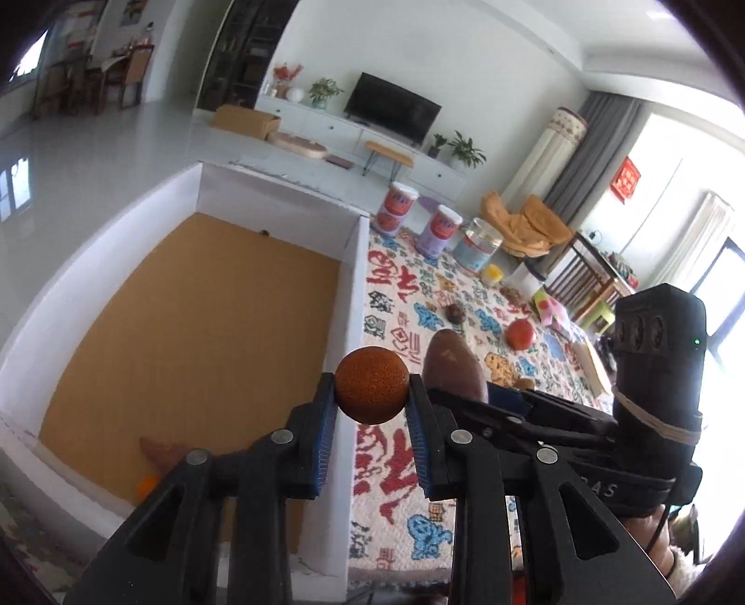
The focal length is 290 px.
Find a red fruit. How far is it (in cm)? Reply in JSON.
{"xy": [520, 333], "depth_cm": 52.9}
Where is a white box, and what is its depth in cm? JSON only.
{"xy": [353, 297], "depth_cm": 30.0}
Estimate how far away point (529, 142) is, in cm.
237.4
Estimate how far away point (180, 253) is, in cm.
35.2
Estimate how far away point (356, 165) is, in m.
2.65
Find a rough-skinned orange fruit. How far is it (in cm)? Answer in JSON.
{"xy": [372, 385], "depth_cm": 10.8}
